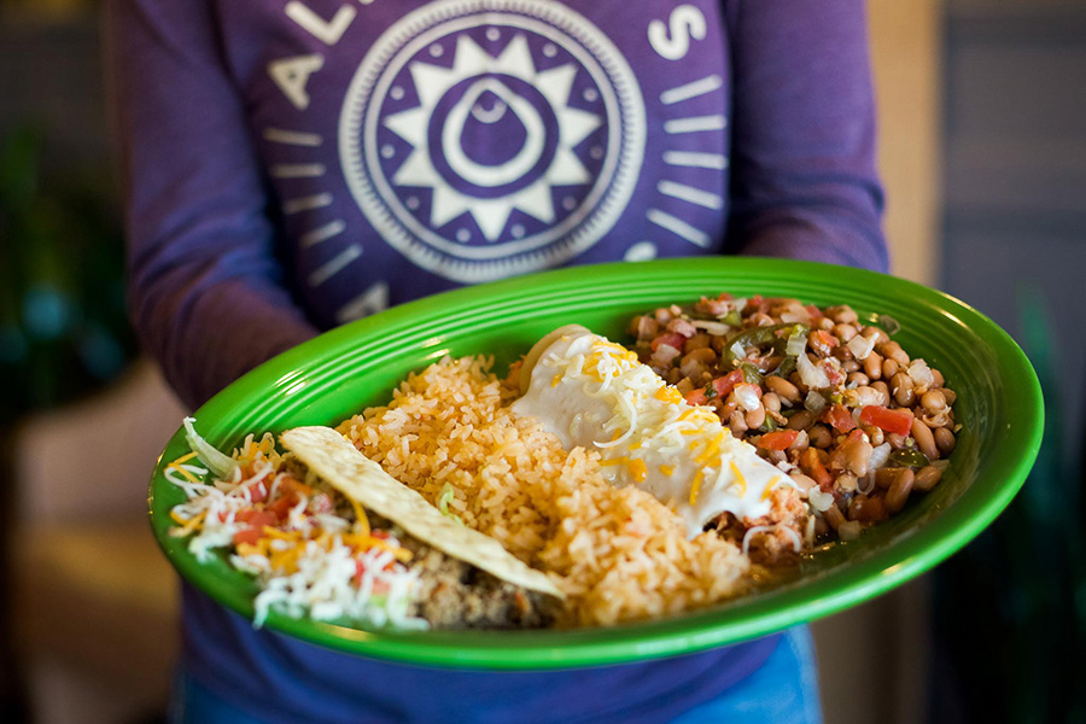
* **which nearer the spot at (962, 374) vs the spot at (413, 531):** The spot at (413, 531).
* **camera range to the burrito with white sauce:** 55.1 centimeters.
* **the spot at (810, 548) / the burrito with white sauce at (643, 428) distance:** 7.6 centimeters.
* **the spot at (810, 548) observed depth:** 52.2 centimeters.
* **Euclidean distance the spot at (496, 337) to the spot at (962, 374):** 19.3 centimeters.
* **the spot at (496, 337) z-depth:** 63.0 centimeters.
